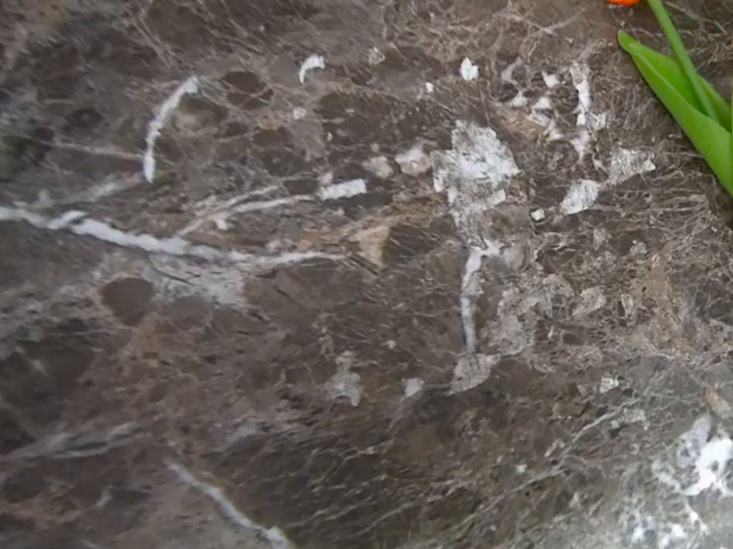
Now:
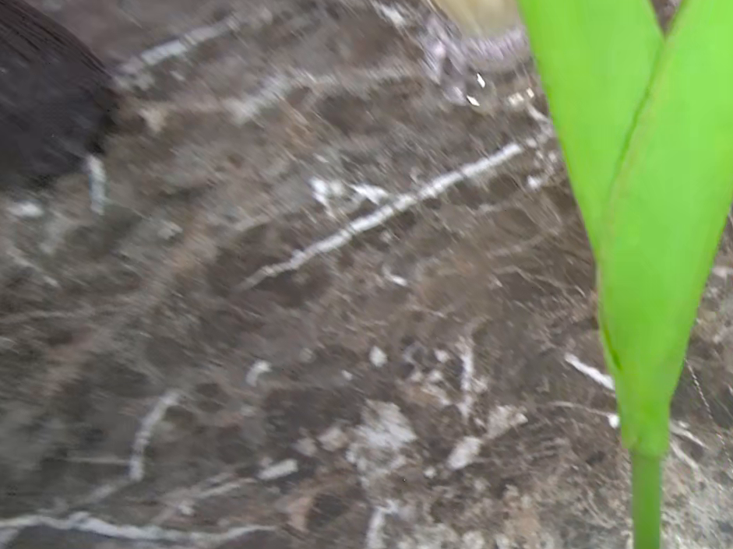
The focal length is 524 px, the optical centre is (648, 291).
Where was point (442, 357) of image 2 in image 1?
[550, 81]
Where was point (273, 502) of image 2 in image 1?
[338, 227]
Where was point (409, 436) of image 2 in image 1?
[511, 169]
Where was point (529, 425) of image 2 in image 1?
[658, 175]
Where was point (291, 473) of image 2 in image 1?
[361, 196]
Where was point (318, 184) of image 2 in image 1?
out of view
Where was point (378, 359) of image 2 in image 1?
[470, 73]
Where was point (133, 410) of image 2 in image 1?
[139, 93]
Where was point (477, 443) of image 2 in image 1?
[595, 188]
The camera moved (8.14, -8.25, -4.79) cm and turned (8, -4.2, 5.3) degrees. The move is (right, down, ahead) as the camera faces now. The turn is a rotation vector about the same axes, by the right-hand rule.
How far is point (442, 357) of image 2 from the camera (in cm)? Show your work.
Same point in image 1: (550, 81)
Lens distortion: small, but non-square pixels can throw off triangulation
Depth ≈ 28.5 cm
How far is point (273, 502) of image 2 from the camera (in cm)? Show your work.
Same point in image 1: (338, 227)
Lens distortion: small, but non-square pixels can throw off triangulation
Depth ≈ 26.1 cm
